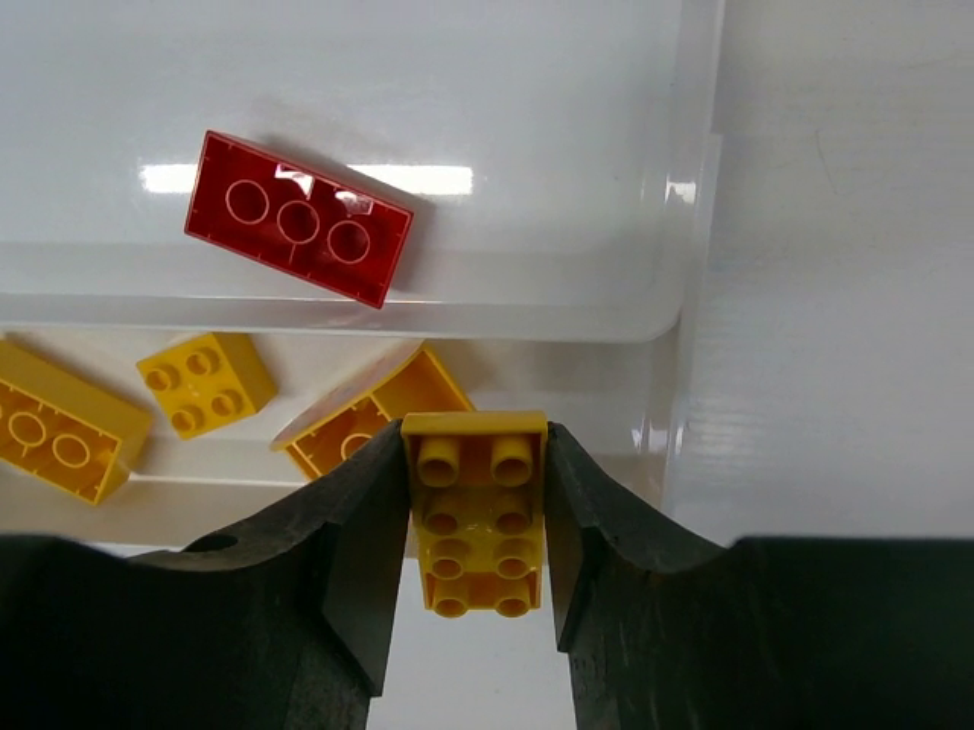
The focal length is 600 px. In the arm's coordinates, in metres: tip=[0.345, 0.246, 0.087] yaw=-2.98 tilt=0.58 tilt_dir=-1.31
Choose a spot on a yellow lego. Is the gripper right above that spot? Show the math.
Yellow lego: pixel (475, 463)
Going straight down, the gripper lands at: (476, 437)
Error right in the image: about 0.001 m
Error up in the image: about 0.001 m
Image right, in the arm's axes = (cos(yaw), sin(yaw)) = (cos(-2.98), sin(-2.98)) = (-0.987, -0.161)
Image up, in the arm's axes = (-sin(yaw), cos(yaw)) = (0.161, -0.987)
Move = error right * image right + error up * image up = 0.001 * (-0.987, -0.161) + 0.001 * (0.161, -0.987) = (-0.001, -0.001) m
New position = tip + move = (0.345, 0.246) + (-0.001, -0.001) = (0.344, 0.245) m
Distance to move = sqrt((-0.001)^2 + (-0.001)^2) = 0.001 m
Lined up (within 0.02 m)? 0.001 < 0.02, so yes
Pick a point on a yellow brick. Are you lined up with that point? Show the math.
Yellow brick: pixel (210, 380)
Going straight down, the gripper lands at: (476, 437)
Error right in the image: about -0.096 m
Error up in the image: about -0.003 m
Image right, in the arm's axes = (cos(yaw), sin(yaw)) = (cos(-2.98), sin(-2.98)) = (-0.987, -0.161)
Image up, in the arm's axes = (-sin(yaw), cos(yaw)) = (0.161, -0.987)
Move = error right * image right + error up * image up = -0.096 * (-0.987, -0.161) + (-0.003) * (0.161, -0.987) = (0.094, 0.018) m
New position = tip + move = (0.345, 0.246) + (0.094, 0.018) = (0.439, 0.264) m
Distance to move = sqrt(0.094^2 + 0.018^2) = 0.096 m
Lined up (within 0.02 m)? 0.096 >= 0.02, so no
